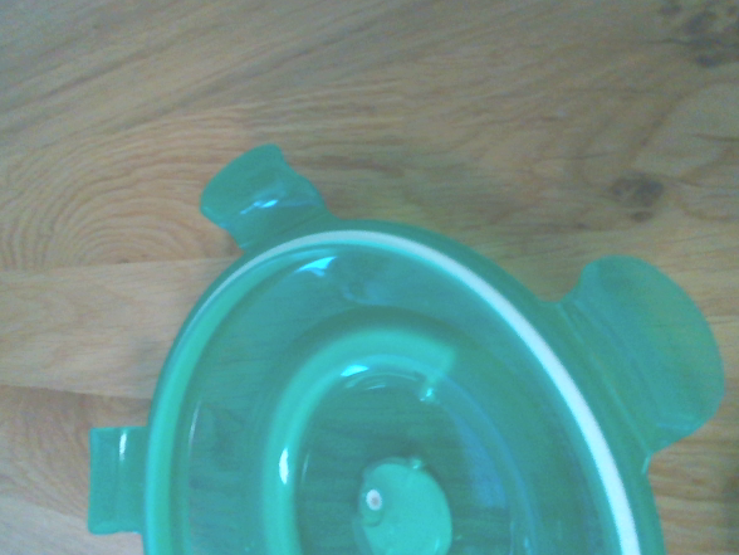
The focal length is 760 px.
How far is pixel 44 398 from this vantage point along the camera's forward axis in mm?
314

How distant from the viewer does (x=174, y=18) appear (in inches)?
10.48

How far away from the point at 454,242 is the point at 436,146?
1.16 inches

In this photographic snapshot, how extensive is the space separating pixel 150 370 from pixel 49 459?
77 millimetres

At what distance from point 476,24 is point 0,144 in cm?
23.5

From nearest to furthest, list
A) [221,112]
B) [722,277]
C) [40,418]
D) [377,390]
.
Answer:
[722,277], [377,390], [221,112], [40,418]

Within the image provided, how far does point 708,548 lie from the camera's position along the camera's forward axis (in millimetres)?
165

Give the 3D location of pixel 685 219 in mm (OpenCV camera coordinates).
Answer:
(68, -12, 165)

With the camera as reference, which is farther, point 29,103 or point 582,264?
point 29,103

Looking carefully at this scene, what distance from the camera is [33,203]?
0.319 meters

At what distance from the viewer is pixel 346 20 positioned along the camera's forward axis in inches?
8.71

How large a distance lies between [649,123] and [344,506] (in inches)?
4.89

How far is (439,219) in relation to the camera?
0.660ft

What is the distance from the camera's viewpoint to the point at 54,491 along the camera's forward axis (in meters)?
0.311

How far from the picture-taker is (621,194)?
6.81 inches

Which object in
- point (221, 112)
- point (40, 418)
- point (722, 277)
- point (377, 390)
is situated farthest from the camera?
point (40, 418)

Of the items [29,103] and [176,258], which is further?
[29,103]

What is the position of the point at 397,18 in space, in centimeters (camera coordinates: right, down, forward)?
(0.8, -7.2, 21.1)

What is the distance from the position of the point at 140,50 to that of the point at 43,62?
0.064m

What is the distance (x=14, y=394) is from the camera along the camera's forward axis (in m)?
0.329

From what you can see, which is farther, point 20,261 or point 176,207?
point 20,261

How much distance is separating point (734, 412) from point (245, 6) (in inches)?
7.22

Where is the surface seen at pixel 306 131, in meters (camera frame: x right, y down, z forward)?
(-0.019, -0.044, 0.230)
